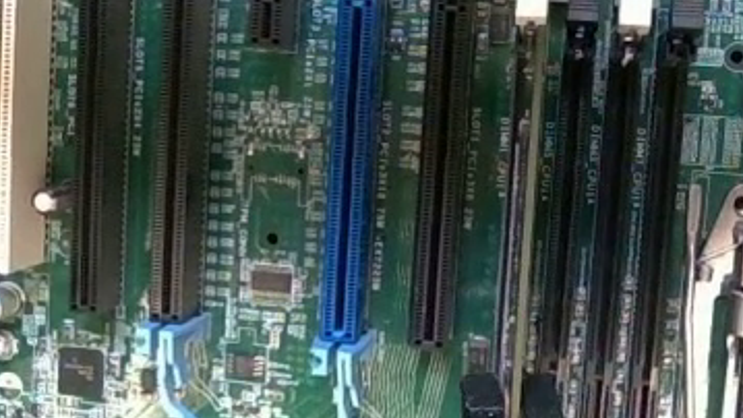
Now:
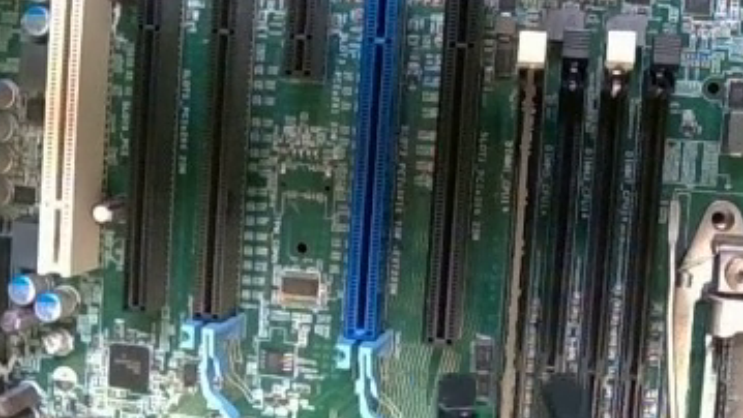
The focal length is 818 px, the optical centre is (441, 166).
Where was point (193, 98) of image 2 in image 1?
[147, 70]
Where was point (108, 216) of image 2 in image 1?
[51, 204]
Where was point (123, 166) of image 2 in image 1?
[69, 148]
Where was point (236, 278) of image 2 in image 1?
[199, 273]
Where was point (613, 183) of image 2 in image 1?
[623, 164]
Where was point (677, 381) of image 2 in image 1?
[695, 386]
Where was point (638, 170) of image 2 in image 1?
[652, 150]
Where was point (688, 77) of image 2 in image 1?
[708, 44]
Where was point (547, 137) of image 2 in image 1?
[548, 113]
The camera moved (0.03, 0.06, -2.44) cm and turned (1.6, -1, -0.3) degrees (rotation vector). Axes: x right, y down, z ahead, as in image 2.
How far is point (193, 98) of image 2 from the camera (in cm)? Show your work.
Same point in image 1: (147, 70)
Lens distortion: small
With the camera's turn undone = (147, 70) rotated by (-1.6, 1, 0.3) degrees = (164, 92)
Disparity in x = 164 - 193 = -29 px
Pixels from centre = 164 - 441 = -277 px
Depth = (focal length * move right - pixels from centre * move ahead) / disparity = (818 * 0.03 - (-277) * (-2.44)) / (-29) = (24.54 - 675.88) / (-29) = -651.34 / (-29) = 22.5 cm
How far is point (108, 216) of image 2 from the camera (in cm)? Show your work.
Same point in image 1: (51, 204)
Lens distortion: small
With the camera's turn undone = (51, 204) rotated by (-1.6, 1, 0.3) degrees = (68, 225)
Disparity in x = 68 - 108 = -40 px
Pixels from centre = 68 - 441 = -373 px
Depth = (focal length * move right - pixels from centre * move ahead) / disparity = (818 * 0.03 - (-373) * (-2.44)) / (-40) = (24.54 - 910.12) / (-40) = -885.58 / (-40) = 22.1 cm
